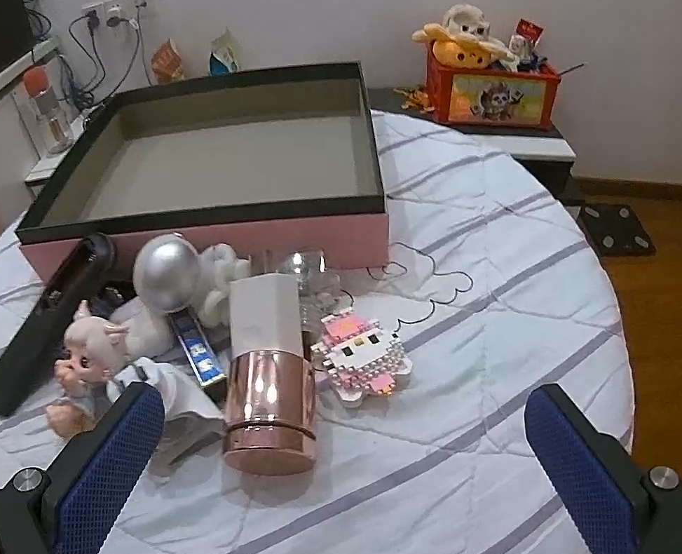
The point at (581, 247) or the point at (348, 449), farther from camera?
1) the point at (348, 449) 2) the point at (581, 247)
Answer:
2
The point at (25, 421) — depth?
1) 43.2 cm 2) 21.8 cm 3) 11.0 cm
Answer:
2
Checking: how far is the point at (644, 304) from my camera right now?
1) 57.8 cm 2) 110.7 cm
Answer:
2
